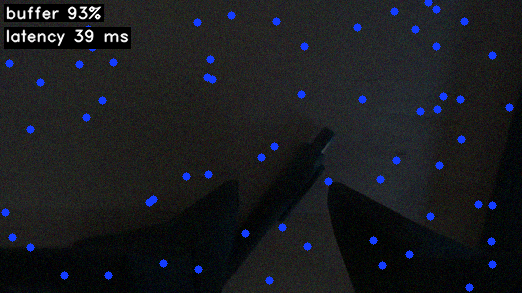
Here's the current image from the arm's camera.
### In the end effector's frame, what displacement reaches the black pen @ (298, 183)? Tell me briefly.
0.2 centimeters to the right, 1.0 centimeters up and 1.2 centimeters back from the fingertips.

